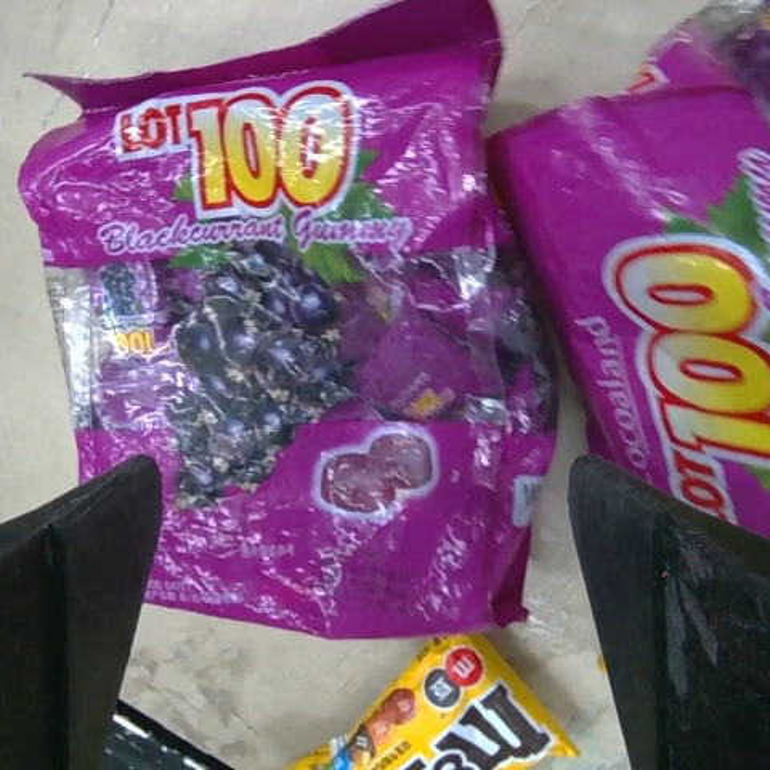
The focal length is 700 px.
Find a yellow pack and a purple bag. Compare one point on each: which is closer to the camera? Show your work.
Yellow pack: pixel (461, 717), depth ~ 22.6 cm
Purple bag: pixel (305, 348), depth ~ 19.1 cm
Compare the depths: 19.1 < 22.6
Closer to the camera: purple bag
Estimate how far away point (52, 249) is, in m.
0.198
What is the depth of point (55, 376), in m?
0.280
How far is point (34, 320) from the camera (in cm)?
27.7
